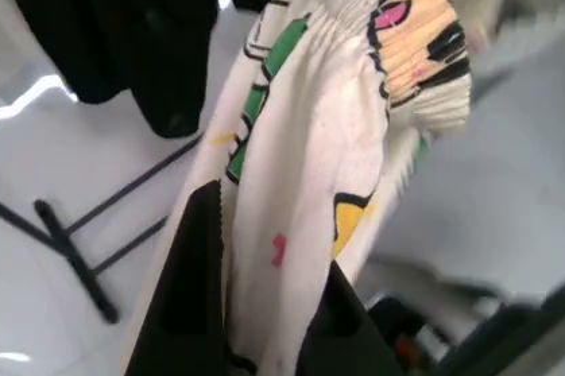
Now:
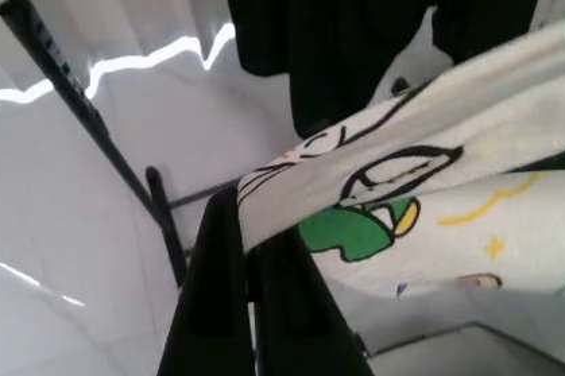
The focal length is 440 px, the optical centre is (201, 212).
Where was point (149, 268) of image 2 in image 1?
[63, 298]
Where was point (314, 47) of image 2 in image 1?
[138, 56]
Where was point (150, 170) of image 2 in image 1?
[38, 203]
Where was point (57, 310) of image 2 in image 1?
out of view
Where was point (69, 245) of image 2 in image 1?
out of view
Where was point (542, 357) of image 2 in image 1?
[404, 264]
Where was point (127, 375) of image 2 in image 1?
out of view
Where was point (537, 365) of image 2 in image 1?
[401, 272]
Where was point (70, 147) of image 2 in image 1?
out of view
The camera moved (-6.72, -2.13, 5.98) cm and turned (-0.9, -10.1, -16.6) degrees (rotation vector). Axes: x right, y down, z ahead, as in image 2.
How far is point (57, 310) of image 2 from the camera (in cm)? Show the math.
In image 1: out of view, so can't triangulate
Depth by eye ~ 111.1 cm
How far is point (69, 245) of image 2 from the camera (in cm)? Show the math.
In image 1: out of view, so can't triangulate
Depth by eye ~ 117.7 cm
